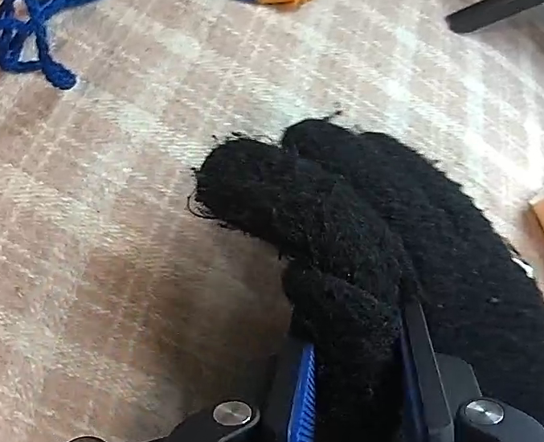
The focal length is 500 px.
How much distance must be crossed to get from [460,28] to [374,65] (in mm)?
82

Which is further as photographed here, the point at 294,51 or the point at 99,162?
the point at 294,51

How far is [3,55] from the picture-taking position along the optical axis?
14.6 centimetres

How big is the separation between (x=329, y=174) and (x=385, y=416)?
0.207 ft

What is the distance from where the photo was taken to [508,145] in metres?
0.243

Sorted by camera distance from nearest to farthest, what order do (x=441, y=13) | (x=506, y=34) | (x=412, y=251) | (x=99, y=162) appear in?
(x=412, y=251) < (x=99, y=162) < (x=441, y=13) < (x=506, y=34)

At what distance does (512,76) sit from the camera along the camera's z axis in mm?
270

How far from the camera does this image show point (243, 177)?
0.402ft

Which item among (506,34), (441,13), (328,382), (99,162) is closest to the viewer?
(328,382)

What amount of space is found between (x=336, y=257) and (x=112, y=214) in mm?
77

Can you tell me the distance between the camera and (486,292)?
0.145 meters

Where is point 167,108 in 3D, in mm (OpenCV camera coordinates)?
(-38, -40, 171)

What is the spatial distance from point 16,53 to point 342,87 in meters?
0.135

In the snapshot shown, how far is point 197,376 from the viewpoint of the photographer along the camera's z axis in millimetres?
145

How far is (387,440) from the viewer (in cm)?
11.5

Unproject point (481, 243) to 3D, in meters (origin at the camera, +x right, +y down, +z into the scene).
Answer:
(0.067, 0.008, 0.149)

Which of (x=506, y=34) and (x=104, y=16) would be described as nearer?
(x=104, y=16)

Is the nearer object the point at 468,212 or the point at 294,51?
the point at 468,212

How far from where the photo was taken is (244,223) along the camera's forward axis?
0.395ft

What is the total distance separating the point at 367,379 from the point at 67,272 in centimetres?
9.2

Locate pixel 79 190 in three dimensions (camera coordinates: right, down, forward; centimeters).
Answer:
(-6.2, -0.9, 15.0)

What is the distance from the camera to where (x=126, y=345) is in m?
0.140

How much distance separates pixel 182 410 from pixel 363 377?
2.39 inches
